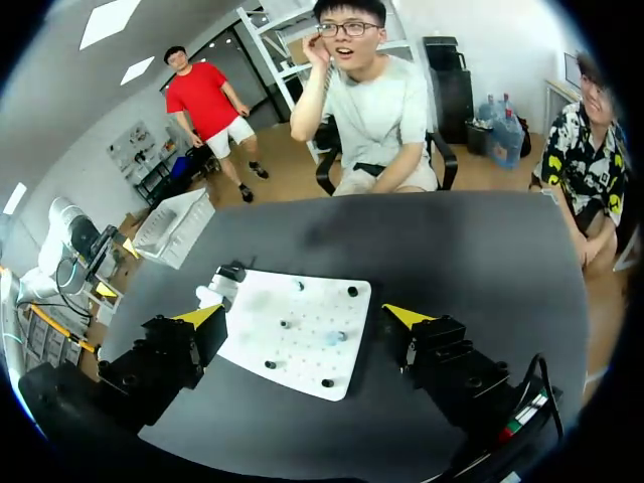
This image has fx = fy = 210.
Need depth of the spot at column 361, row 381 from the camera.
195 millimetres
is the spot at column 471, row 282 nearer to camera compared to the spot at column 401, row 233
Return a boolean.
true
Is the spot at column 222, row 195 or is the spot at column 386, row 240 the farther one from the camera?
the spot at column 222, row 195
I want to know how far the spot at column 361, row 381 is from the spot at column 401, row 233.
219 millimetres
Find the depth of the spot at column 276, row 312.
294 millimetres
